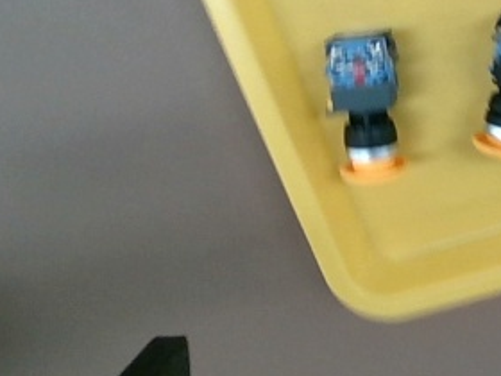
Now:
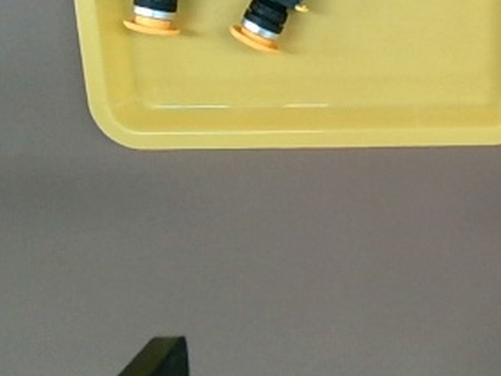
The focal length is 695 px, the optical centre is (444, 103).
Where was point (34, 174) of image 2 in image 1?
[282, 368]
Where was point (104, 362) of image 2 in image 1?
out of view
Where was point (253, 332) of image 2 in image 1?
out of view
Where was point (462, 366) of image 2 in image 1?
out of view
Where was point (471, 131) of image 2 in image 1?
out of view
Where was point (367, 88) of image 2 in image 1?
out of view
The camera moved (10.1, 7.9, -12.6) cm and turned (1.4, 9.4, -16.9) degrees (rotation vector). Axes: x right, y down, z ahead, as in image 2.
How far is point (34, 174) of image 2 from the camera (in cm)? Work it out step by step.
Match in image 1: (282, 368)
Lens distortion: small
Without the rotation = (282, 368) rotated by (-1.4, -9.4, 16.9) degrees = (75, 325)
Shift in y = 325 - 174 = 151 px
Pixels from centre = 325 - 103 = 222 px
Depth = (focal length × move down - pixels from centre × move ahead) / shift = (695 × 7.9 - 222 × (-12.6)) / 151 = (5490.5 - (-2797.2)) / 151 = 8287.7 / 151 = 54.9 cm
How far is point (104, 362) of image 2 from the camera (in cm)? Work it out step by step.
Match in image 1: out of view, so can't triangulate
Estimated depth ≈ 58.7 cm
